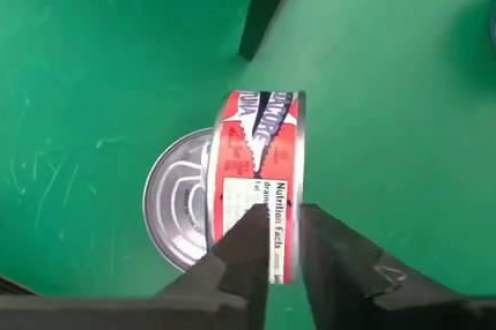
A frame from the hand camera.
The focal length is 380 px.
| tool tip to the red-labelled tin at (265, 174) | 2 cm |
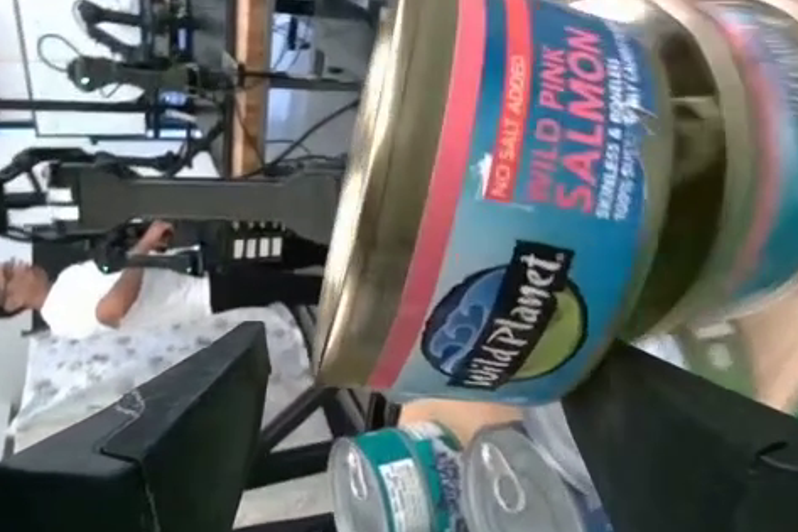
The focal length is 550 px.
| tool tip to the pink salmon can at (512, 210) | 4 cm |
